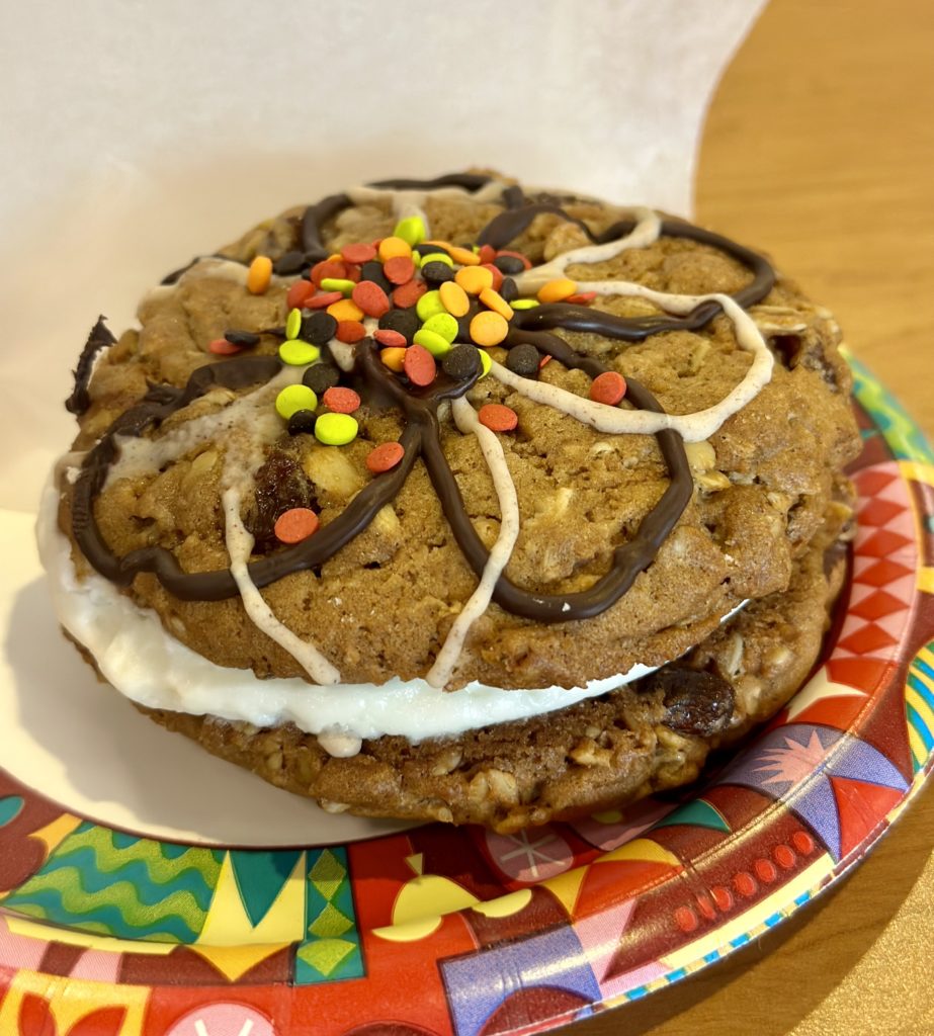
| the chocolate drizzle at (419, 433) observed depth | 17.1 centimetres |
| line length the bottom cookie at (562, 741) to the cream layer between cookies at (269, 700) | 3.8 centimetres |
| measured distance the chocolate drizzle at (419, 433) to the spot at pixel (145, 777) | 6.4 centimetres |
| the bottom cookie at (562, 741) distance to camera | 17.9 centimetres |
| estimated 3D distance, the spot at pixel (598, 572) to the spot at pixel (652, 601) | 0.7 centimetres |
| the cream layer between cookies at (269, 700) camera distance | 17.6 centimetres |
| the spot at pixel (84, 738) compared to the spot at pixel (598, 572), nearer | the spot at pixel (598, 572) |
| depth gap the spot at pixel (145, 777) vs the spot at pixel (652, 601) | 3.0 centimetres |
